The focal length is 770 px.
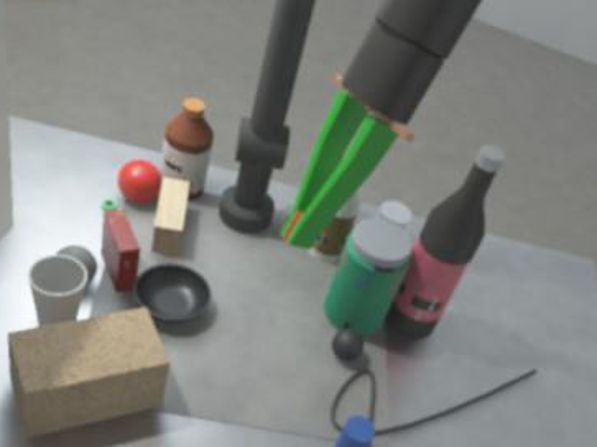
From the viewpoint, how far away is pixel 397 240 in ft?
3.246

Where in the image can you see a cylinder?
[351,446]

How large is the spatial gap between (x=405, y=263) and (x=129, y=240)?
351 mm

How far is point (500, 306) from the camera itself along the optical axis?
116.8cm

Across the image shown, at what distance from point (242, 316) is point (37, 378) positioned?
0.309 m

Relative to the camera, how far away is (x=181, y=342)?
0.977m

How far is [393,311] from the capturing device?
1.069 meters

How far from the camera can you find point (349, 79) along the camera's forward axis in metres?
0.587

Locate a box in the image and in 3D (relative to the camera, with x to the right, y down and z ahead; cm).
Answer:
[119, 250], at (-22.1, 3.5, 96.6)

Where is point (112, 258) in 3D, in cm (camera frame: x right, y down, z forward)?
(-23.8, 4.6, 100.2)

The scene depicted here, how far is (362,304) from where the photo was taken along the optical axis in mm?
1006

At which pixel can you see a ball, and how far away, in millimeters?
(347, 344), 987 millimeters

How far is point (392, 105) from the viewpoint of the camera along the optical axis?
0.567m

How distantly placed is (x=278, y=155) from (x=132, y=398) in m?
0.390

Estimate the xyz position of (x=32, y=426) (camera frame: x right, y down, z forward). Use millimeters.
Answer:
(-284, 217, 820)

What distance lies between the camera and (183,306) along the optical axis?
1017 millimetres

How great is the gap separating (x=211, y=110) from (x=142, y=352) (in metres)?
1.662
